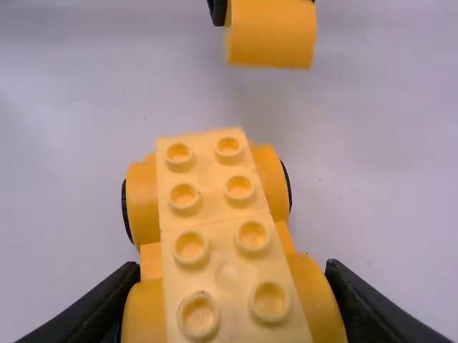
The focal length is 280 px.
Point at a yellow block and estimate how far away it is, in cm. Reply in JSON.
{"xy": [209, 181], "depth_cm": 9.0}
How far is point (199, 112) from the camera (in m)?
0.181
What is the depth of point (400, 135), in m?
0.165
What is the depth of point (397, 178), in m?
0.143
